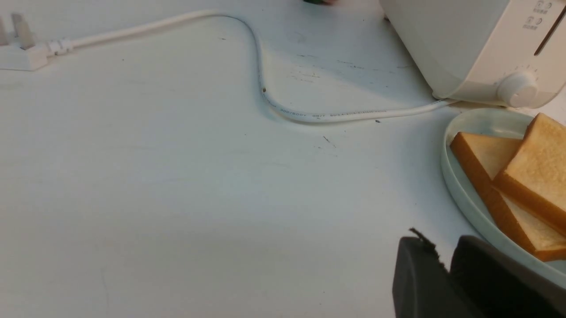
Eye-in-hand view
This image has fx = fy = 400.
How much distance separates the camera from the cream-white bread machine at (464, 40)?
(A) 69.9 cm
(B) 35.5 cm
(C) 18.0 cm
(B) 35.5 cm
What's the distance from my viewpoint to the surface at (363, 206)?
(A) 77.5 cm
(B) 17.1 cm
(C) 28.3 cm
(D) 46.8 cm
(C) 28.3 cm
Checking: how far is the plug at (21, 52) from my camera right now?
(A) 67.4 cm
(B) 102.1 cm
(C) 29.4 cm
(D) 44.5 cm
(C) 29.4 cm
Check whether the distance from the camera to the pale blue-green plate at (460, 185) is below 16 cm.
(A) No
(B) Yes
(A) No
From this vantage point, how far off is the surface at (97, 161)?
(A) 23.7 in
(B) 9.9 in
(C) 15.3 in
(B) 9.9 in
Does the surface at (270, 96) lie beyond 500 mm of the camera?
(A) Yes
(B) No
(B) No
